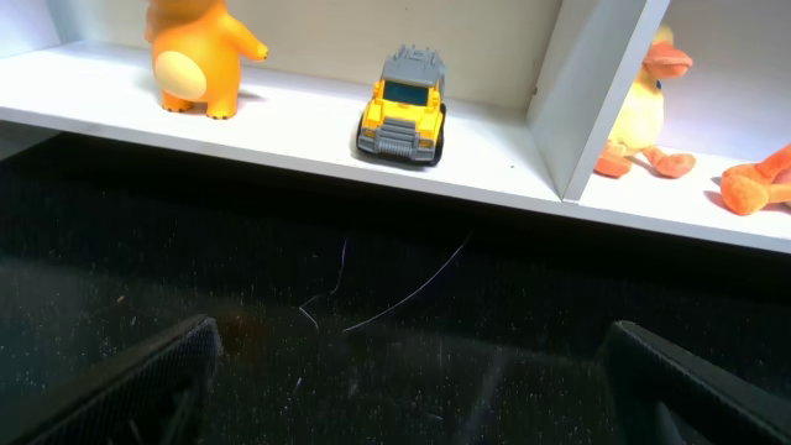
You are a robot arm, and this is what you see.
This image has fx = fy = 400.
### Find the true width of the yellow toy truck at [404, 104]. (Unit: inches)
Roughly 2.1 in.

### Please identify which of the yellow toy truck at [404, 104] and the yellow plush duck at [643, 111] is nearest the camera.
The yellow toy truck.

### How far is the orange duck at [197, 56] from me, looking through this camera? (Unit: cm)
Roughly 29.5 cm.

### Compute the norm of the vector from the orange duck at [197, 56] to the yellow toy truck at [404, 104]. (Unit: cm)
Roughly 15.9 cm.

